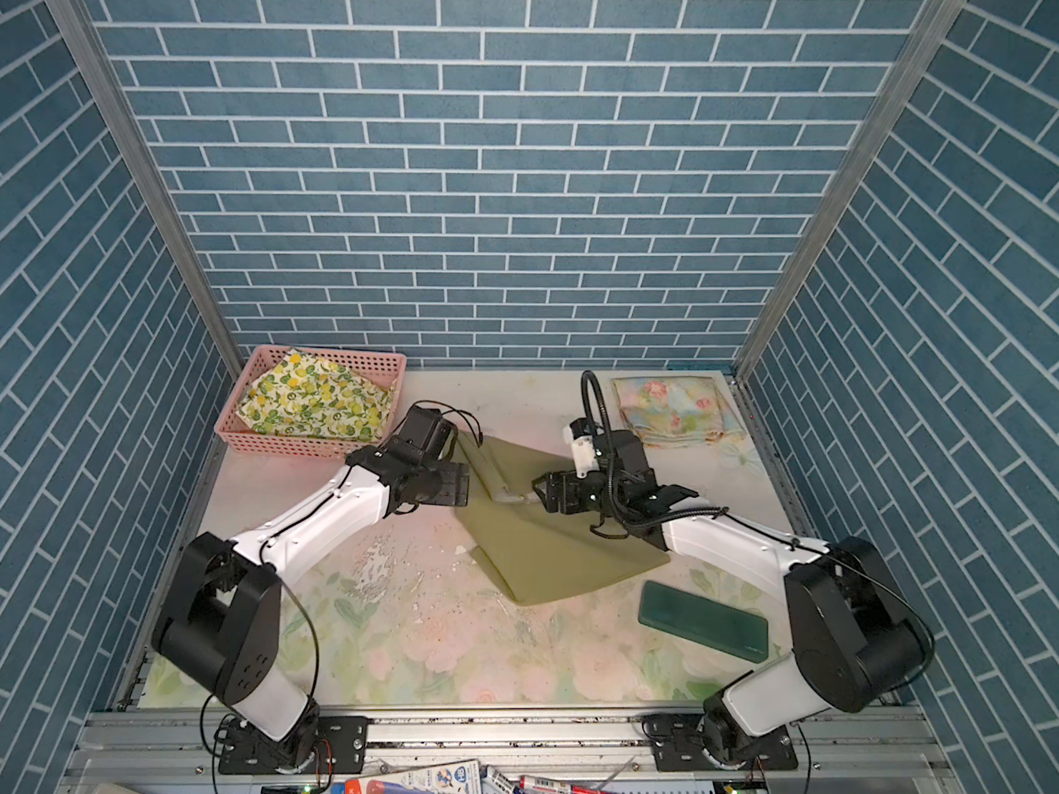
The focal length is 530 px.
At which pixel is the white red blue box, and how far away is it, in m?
(395, 792), 0.705 m
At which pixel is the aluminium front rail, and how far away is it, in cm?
(592, 776), 73.7 cm
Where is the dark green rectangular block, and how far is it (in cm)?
(684, 614), 87.4 cm
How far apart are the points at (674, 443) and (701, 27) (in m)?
0.71
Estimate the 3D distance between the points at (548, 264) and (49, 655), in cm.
102.0
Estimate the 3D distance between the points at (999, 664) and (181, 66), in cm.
139.7
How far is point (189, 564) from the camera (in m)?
0.46
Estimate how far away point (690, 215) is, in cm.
98.6
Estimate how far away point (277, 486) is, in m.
1.05
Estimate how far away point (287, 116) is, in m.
0.85
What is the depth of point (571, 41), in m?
0.77
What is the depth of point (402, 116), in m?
0.85
